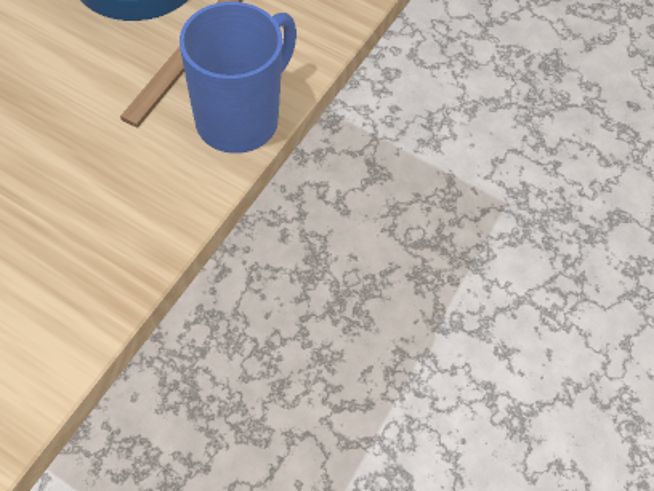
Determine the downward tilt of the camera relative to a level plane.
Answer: 62°.
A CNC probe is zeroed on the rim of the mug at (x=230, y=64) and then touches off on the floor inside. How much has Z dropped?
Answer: 0.089 meters.
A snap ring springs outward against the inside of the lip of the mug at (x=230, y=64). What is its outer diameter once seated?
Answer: 0.066 meters.
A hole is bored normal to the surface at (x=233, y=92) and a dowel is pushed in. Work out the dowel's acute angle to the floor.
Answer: 1°.
